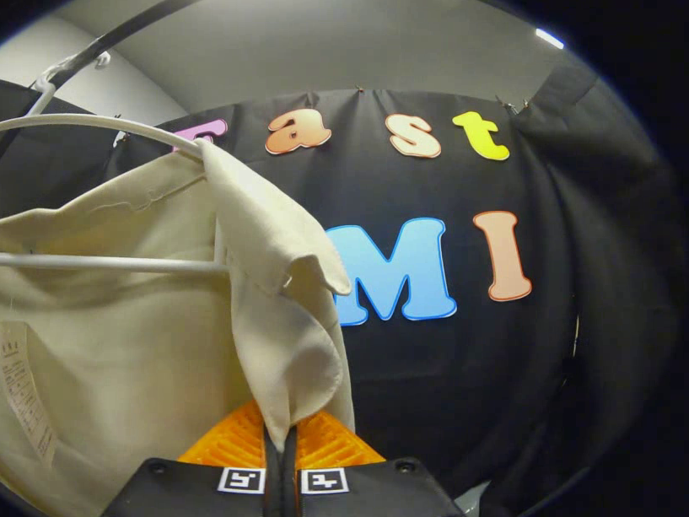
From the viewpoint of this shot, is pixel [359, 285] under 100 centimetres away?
yes
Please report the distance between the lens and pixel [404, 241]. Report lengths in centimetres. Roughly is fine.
74 centimetres
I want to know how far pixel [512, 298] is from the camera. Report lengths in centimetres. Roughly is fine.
70 centimetres
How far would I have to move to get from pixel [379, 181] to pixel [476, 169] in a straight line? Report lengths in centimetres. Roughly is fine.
36 centimetres
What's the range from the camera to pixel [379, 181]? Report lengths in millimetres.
795 millimetres
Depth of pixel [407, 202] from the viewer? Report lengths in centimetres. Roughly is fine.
78 centimetres
